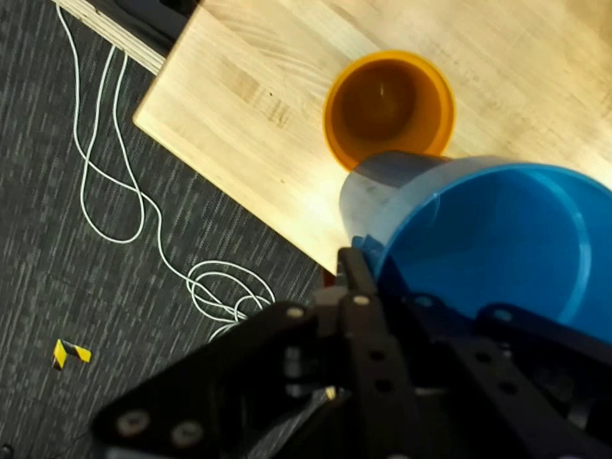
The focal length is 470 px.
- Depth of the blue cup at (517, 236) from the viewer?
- 21.2cm
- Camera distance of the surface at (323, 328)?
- 12.3cm
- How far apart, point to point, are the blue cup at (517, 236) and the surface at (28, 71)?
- 177.5cm
